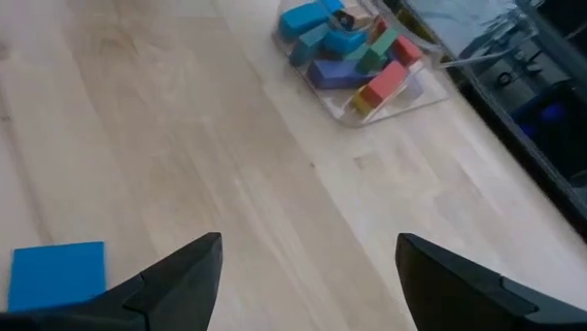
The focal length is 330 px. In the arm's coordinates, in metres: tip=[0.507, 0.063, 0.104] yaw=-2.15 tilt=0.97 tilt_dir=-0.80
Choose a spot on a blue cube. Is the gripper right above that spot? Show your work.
Blue cube: pixel (56, 273)
Going straight down, the gripper lands at: (240, 314)
Offset right in the image ≈ -0.095 m
Offset up in the image ≈ 0.006 m
Image right, in the arm's axes = (cos(yaw), sin(yaw)) = (cos(-2.15), sin(-2.15)) = (-0.547, -0.837)
Image up, in the arm's axes = (-sin(yaw), cos(yaw)) = (0.837, -0.547)
Move = offset right * image right + offset up * image up = -0.095 * (-0.547, -0.837) + 0.006 * (0.837, -0.547) = (0.057, 0.076) m
Target = tip + move = (0.507, 0.063) + (0.057, 0.076) = (0.564, 0.139) m
Length of the move = sqrt(0.057^2 + 0.076^2) = 0.095 m
Lined up (within 0.02 m)? 0.095 >= 0.02, so no
